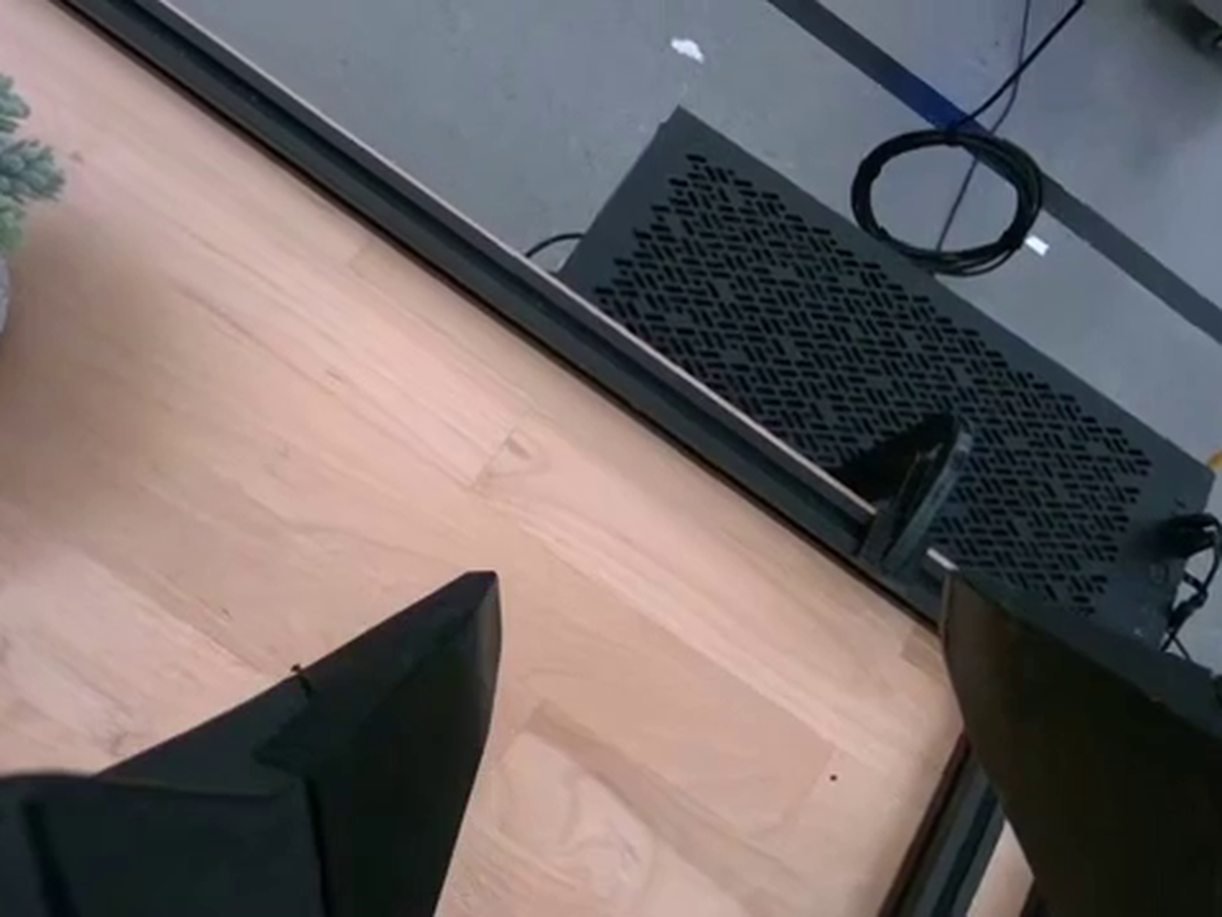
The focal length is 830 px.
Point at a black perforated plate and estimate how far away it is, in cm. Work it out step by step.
Pixel: (724, 266)
Opposite edges: (617, 193), (1174, 579)
Apparent span = √((1174 - 617)² + (579 - 193)²) = 678 px
Actual span ≈ 58.7 cm
Depth = focal length × actual span / apparent span = 830 × 58.7 / 678 = 71.9 cm
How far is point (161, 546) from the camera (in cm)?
30.1
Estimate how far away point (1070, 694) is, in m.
0.079
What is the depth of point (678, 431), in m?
0.346
